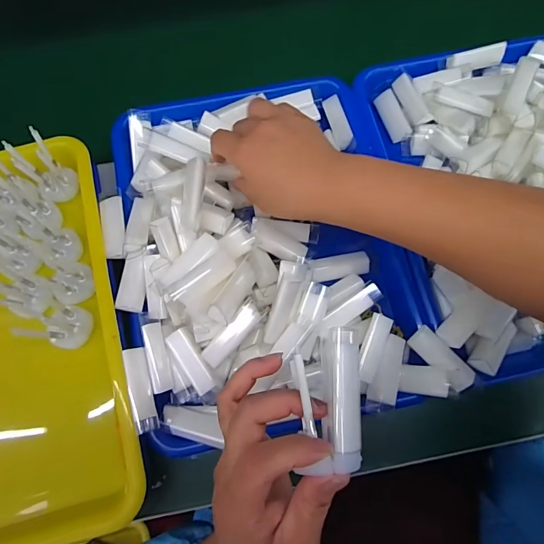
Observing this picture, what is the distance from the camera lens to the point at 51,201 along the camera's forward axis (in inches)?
14.32

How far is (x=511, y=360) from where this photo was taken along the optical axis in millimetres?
316

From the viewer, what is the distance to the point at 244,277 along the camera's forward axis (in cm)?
32.9

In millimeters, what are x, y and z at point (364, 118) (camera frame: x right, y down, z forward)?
(93, -155, 388)

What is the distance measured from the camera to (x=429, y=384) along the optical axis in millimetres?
309

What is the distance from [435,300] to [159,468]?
0.276 meters

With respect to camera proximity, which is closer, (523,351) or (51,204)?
(523,351)

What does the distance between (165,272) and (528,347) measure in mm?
302

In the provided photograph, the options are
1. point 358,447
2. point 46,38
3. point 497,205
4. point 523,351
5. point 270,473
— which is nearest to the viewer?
point 270,473

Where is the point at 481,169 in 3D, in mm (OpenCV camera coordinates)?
(197, -96, 363)

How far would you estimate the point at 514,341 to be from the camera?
12.85 inches

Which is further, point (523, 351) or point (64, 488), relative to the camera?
point (64, 488)

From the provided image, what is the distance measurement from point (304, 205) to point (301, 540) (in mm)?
207

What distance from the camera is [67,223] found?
36.3 cm

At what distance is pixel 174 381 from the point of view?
31.2cm

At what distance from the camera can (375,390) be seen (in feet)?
1.000

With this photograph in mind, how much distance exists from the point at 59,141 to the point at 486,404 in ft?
1.614

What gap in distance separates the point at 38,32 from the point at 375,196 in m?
0.965

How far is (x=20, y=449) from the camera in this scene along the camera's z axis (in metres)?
0.482

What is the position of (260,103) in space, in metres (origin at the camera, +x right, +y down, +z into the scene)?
(-0.010, -0.143, 0.328)

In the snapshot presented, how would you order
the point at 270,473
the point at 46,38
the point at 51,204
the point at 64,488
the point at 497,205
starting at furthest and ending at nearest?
the point at 46,38
the point at 64,488
the point at 51,204
the point at 497,205
the point at 270,473

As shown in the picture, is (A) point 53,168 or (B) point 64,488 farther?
(B) point 64,488

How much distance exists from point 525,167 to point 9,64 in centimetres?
99.5
